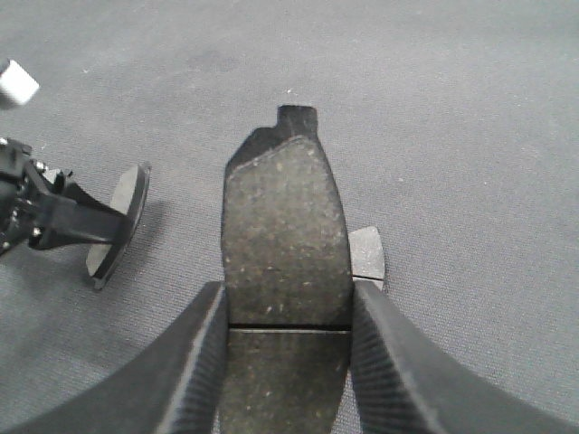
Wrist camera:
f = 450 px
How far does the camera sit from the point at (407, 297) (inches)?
About 13.4 in
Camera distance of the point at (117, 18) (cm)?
About 68.3 cm
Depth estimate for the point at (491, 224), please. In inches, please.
About 14.8 in
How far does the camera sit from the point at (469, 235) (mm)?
About 370 mm
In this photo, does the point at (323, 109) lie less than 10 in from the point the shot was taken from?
Nope
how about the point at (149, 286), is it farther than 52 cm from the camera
Nope
